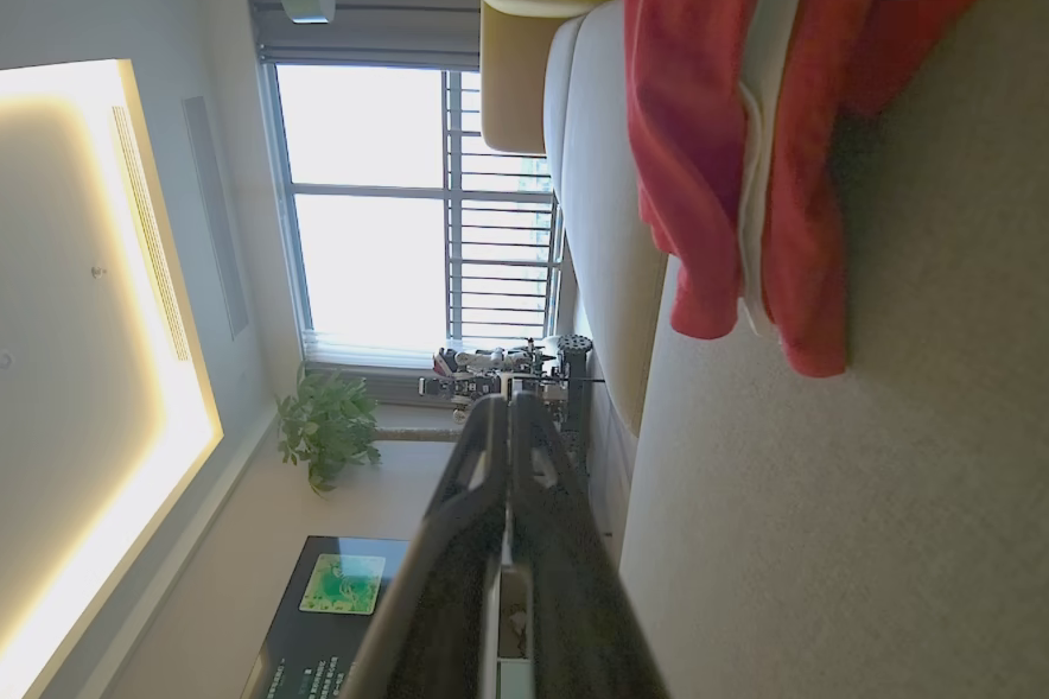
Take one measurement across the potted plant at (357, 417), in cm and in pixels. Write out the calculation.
Real span ≈ 69.1 cm
Opposite edges: (340, 375), (377, 464)
Span in the image = √((377 - 340)² + (464 - 375)²) = 96 px
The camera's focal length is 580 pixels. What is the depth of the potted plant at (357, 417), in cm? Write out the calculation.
Depth = focal length × real span / span in the image = 580 × 69.1 / 96 = 417.5 cm
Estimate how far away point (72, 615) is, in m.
2.52
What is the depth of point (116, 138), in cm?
274.5
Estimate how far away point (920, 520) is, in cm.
16.7
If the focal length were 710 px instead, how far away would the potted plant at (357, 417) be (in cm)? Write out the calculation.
Depth = focal length × real span / span in the image = 710 × 69.1 / 96 = 511.1 cm
